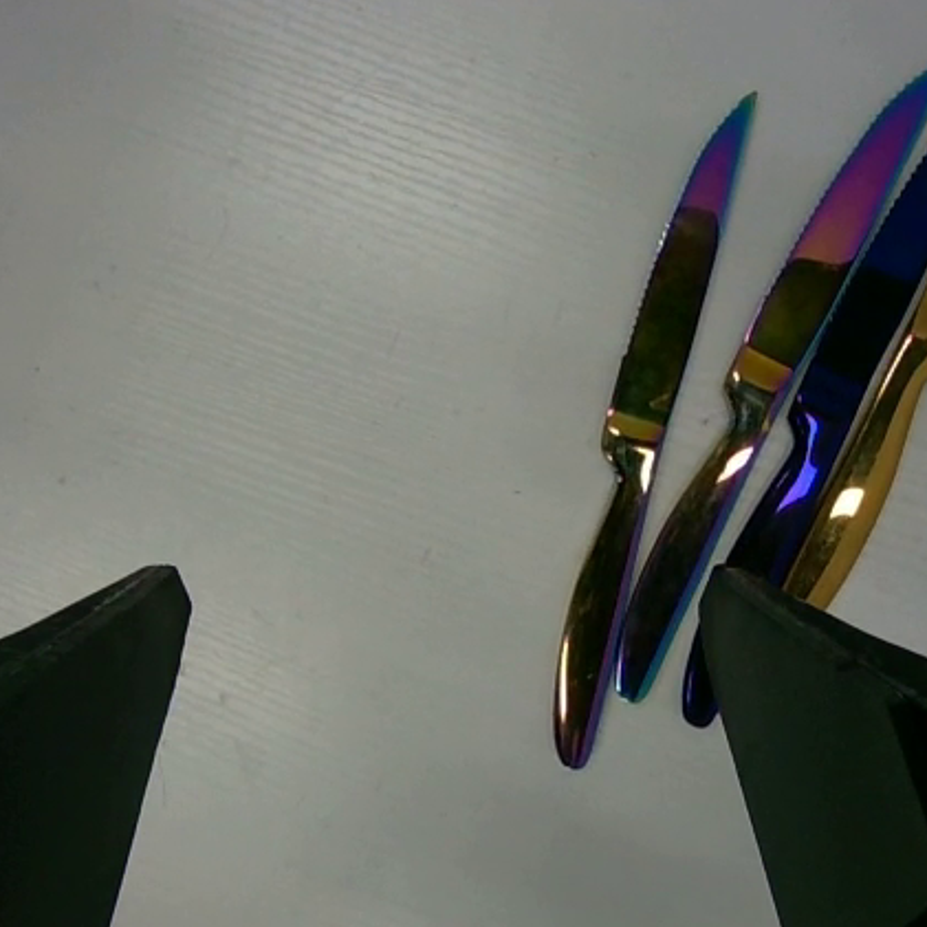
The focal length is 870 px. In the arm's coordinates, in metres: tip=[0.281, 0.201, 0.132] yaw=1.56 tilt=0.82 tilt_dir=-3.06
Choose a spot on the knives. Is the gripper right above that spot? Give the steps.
Knives: pixel (776, 382)
Where the gripper would land: (485, 513)
Gap right in the picture ≈ 0.090 m
Gap up in the picture ≈ 0.041 m
Picture right, in the arm's axes = (cos(yaw), sin(yaw)) = (cos(1.56), sin(1.56)) = (0.011, 1.000)
Picture up, in the arm's axes = (-sin(yaw), cos(yaw)) = (-1.000, 0.011)
Move = gap right * picture right + gap up * picture up = 0.090 * (0.011, 1.000) + 0.041 * (-1.000, 0.011) = (-0.040, 0.090) m
New position = tip + move = (0.281, 0.201) + (-0.040, 0.090) = (0.241, 0.291) m
Distance to move = sqrt((-0.040)^2 + 0.090^2) = 0.098 m
Lined up (within 0.02 m)? 0.098 >= 0.02, so no
